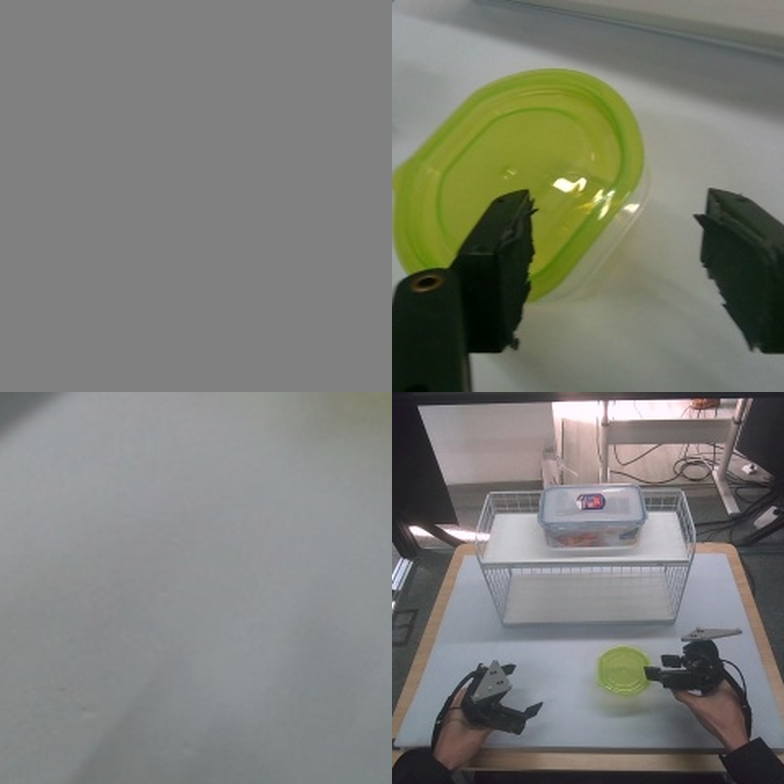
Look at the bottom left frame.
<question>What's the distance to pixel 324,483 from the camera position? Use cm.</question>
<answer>18.5</answer>
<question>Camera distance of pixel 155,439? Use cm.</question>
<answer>20.1</answer>
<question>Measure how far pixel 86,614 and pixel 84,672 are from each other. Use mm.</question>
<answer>19</answer>
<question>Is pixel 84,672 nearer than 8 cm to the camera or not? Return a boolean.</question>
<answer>false</answer>
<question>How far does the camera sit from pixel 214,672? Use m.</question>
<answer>0.147</answer>
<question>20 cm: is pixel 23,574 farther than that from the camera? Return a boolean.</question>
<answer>false</answer>
